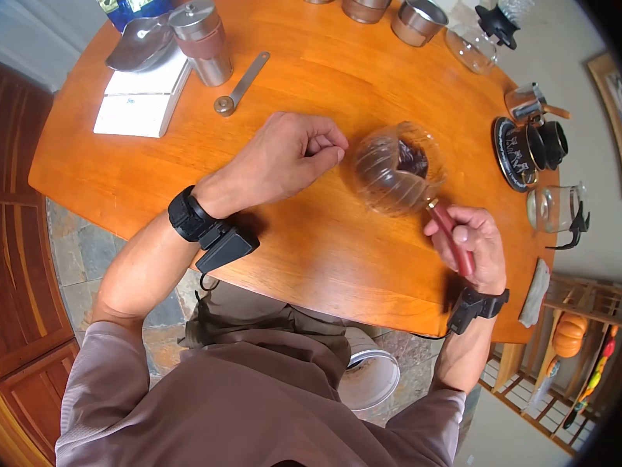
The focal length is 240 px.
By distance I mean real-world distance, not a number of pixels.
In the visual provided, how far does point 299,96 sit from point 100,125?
0.285 m

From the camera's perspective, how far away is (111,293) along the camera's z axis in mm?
192

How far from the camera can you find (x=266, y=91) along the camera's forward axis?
264 millimetres

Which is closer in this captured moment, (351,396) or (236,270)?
(236,270)

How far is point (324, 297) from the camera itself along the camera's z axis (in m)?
0.283

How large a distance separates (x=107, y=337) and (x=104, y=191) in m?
0.202

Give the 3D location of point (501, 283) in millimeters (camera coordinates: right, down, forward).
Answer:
(242, 64, 225)

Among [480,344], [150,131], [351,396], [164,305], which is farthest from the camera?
[164,305]

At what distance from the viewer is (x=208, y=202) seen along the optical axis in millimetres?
198

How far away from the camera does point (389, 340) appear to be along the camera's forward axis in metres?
1.082

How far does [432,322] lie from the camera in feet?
0.996

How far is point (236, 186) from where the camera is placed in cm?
20.0

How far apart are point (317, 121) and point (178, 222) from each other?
6.25 inches

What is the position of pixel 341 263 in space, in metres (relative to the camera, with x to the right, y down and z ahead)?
(0.036, 0.036, 0.283)

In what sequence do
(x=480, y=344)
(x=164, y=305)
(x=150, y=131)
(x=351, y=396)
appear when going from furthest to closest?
(x=164, y=305), (x=351, y=396), (x=480, y=344), (x=150, y=131)

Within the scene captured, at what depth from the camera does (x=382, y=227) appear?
289mm

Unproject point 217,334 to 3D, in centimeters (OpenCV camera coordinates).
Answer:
(-15.9, 17.9, 37.0)

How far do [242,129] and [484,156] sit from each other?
0.379 meters

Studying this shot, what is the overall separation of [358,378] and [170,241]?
42.02 inches

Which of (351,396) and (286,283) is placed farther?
(351,396)

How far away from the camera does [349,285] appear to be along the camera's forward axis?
0.286 meters

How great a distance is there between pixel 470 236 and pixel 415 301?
133 millimetres
